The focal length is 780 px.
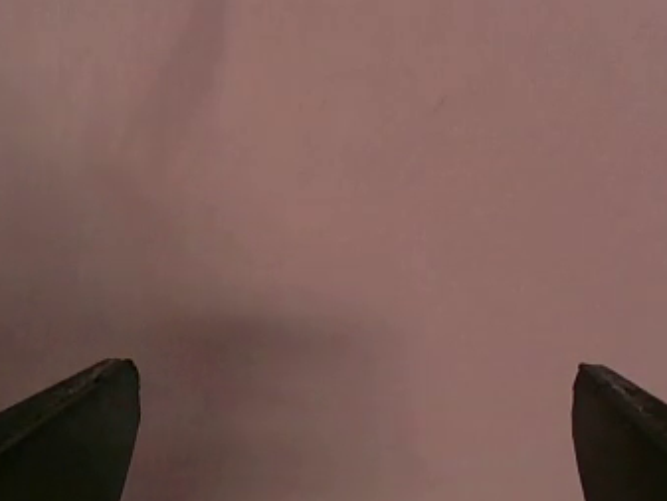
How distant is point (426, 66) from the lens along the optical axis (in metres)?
0.24

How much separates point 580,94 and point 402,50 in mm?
68

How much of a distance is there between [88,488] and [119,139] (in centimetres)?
11.6

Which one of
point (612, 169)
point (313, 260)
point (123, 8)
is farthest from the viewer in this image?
point (612, 169)

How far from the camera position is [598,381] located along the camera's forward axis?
0.419 ft

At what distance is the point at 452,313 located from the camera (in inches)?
10.34

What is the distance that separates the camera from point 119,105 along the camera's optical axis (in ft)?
0.71

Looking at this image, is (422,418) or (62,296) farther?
(422,418)

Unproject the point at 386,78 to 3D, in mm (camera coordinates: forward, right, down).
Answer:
(240, 17, -52)

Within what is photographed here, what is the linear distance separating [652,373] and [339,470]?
0.436 ft

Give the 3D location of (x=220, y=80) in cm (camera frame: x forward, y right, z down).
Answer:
(22.4, -3.1, -4.8)

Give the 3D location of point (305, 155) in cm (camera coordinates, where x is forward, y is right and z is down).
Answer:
(23.6, -0.8, -2.8)

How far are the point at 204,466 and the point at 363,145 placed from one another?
111 millimetres

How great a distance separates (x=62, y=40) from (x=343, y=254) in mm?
99

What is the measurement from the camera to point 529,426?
0.28 m

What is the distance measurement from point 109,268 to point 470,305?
11.8cm

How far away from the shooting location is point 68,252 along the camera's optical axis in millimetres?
218

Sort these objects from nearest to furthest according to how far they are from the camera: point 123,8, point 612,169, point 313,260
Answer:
point 123,8 → point 313,260 → point 612,169

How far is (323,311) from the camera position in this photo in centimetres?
24.7

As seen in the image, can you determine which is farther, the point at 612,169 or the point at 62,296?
the point at 612,169

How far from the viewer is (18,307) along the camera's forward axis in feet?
0.71

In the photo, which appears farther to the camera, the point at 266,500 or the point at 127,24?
the point at 266,500

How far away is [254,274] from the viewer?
237 mm
